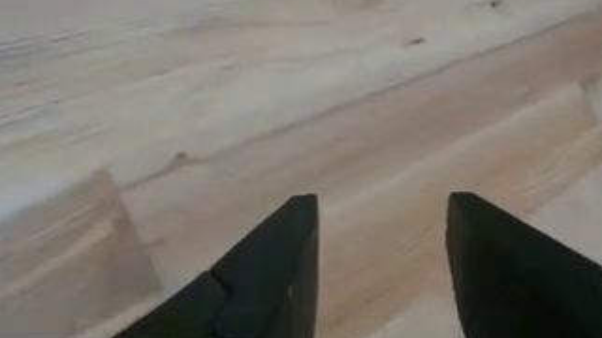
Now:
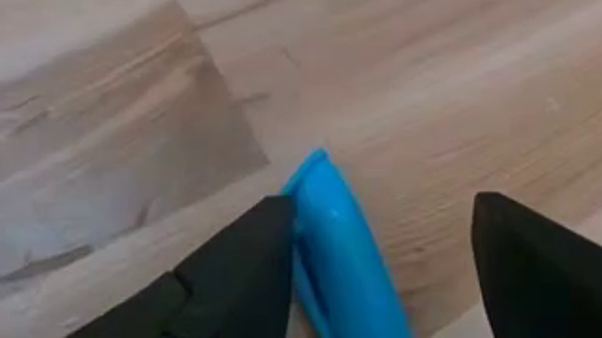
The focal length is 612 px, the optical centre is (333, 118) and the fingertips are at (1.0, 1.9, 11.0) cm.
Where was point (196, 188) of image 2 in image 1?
[108, 310]
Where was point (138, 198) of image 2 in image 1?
[69, 315]
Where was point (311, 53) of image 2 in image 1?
[198, 209]
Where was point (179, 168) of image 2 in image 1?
[99, 293]
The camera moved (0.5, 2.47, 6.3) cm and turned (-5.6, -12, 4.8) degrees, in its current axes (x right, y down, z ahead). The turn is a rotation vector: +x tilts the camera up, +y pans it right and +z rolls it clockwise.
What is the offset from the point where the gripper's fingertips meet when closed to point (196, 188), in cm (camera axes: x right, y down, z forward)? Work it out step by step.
Same point in image 1: (108, 310)
Lens distortion: small
Corrected for the turn = (108, 310) rotated by (5.6, 12, -4.8) degrees = (262, 250)
Shift in x = 262 - 196 = 66 px
Pixels from centre = 262 - 333 = -71 px
Depth = (focal length * move right - pixels from centre * move ahead) / shift = (612 * 0.5 - (-71) * 6.3) / 66 = (306 - (-447.3)) / 66 = 753.3 / 66 = 11.4 cm
Right of the camera = (x - centre x) * depth / focal length = (196 - 333) * 11.4 / 612 = -2.6 cm
Down from the camera = (y - centre y) * depth / focal length = (188 - 118) * 11.4 / 612 = 1.3 cm
From the fingertips = (right, down, depth) - fingertips = (-2.6, 1.3, 11.4) - (1.0, 1.9, 11.0) = (-3.6, -0.6, 0.4) cm
If I closed now, would that point be between the fingertips? maybe
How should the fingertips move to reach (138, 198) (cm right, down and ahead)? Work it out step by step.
Same point in image 1: (69, 315)
Lens distortion: small
Corrected for the turn = (69, 315) rotated by (5.6, 12, -4.8) degrees = (228, 255)
Shift in x = 228 - 138 = 90 px
Pixels from centre = 228 - 333 = -105 px
Depth = (focal length * move right - pixels from centre * move ahead) / shift = (612 * 0.5 - (-105) * 6.3) / 90 = (306 - (-661.5)) / 90 = 967.5 / 90 = 10.8 cm
Right of the camera = (x - centre x) * depth / focal length = (138 - 333) * 10.8 / 612 = -3.4 cm
Down from the camera = (y - centre y) * depth / focal length = (198 - 118) * 10.8 / 612 = 1.4 cm
From the fingertips = (right, down, depth) - fingertips = (-3.4, 1.4, 10.8) - (1.0, 1.9, 11.0) = (-4.4, -0.5, -0.2) cm
If I closed now, would that point be between the fingertips? maybe
